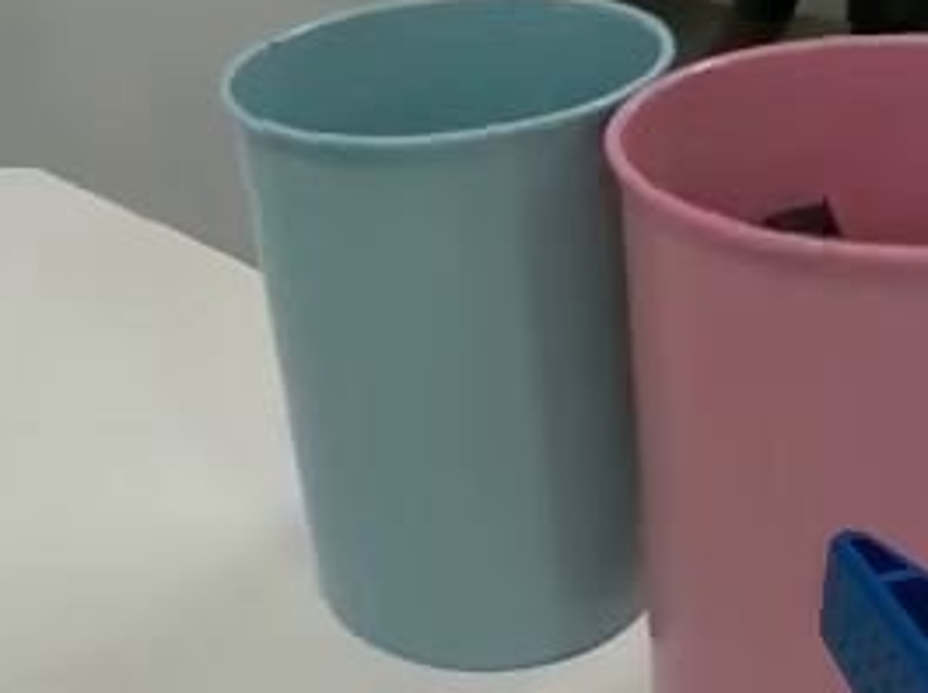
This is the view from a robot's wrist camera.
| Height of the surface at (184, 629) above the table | 0 mm. |
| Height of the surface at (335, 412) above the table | 112 mm. |
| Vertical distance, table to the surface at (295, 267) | 168 mm. |
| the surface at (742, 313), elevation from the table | 196 mm. |
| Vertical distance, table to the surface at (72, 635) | 0 mm. |
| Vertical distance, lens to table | 376 mm. |
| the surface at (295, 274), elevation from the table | 165 mm. |
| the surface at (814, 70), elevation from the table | 215 mm. |
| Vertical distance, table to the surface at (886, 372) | 187 mm. |
